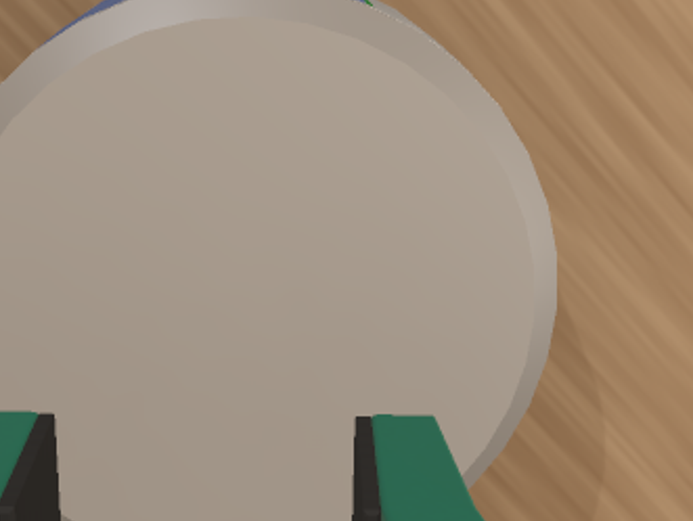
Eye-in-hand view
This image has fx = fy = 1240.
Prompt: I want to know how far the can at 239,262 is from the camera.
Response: 16.1 cm.

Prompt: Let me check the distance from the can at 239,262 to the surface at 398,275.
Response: 2.1 cm.

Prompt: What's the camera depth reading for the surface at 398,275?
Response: 16.3 cm.

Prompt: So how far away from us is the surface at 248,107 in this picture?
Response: 15.5 cm.

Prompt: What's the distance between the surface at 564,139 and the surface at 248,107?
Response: 6.2 cm.

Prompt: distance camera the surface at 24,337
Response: 16.2 cm.

